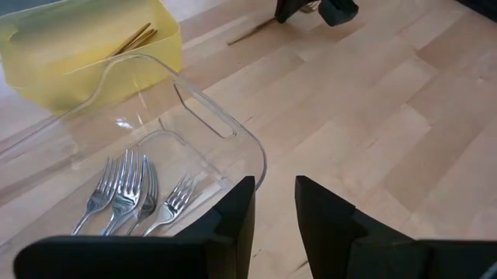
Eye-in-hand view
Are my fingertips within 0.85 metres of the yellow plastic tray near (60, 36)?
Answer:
yes
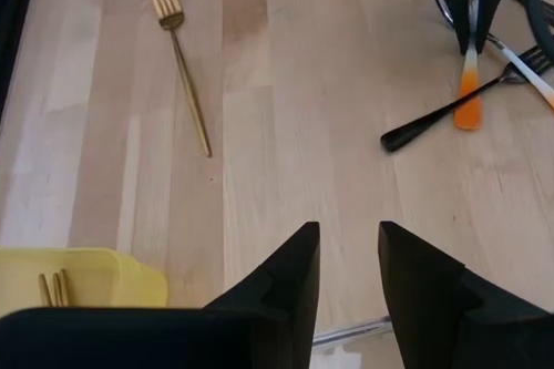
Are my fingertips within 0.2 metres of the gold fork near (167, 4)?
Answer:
no
